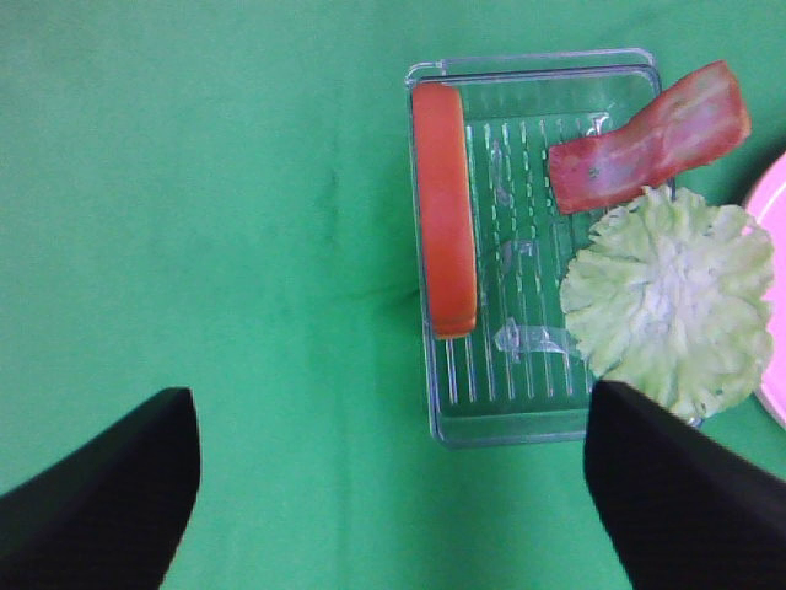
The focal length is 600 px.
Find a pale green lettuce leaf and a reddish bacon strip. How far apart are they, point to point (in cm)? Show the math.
Pale green lettuce leaf: pixel (669, 296), depth ~ 31.1 cm
Reddish bacon strip: pixel (650, 138), depth ~ 32.1 cm
Offset across the image ~ 8.3 cm
Depth offset = 32.1 - 31.1 = 1.0 cm
Straight-line distance = sqrt(offset across the image**2 + depth offset**2) = sqrt(8.3**2 + 1.0**2) = 8.4 cm
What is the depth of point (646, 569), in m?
0.10
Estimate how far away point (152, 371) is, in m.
0.34
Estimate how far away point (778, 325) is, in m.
0.34
